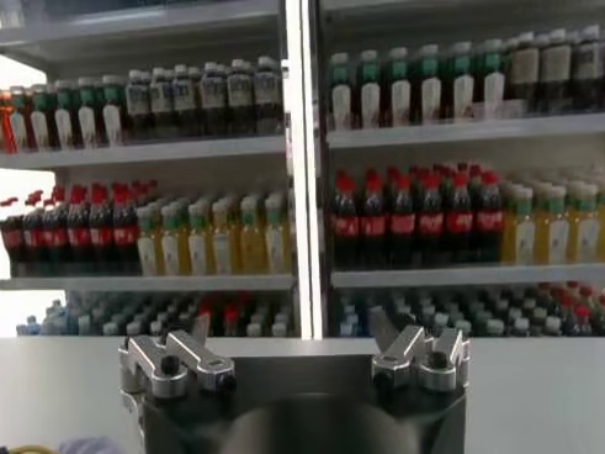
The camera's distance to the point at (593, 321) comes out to one thousand forty-five millimetres.
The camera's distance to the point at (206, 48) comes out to one thousand two hundred sixty-five millimetres.
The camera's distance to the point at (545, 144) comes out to one thousand three hundred twenty-seven millimetres.
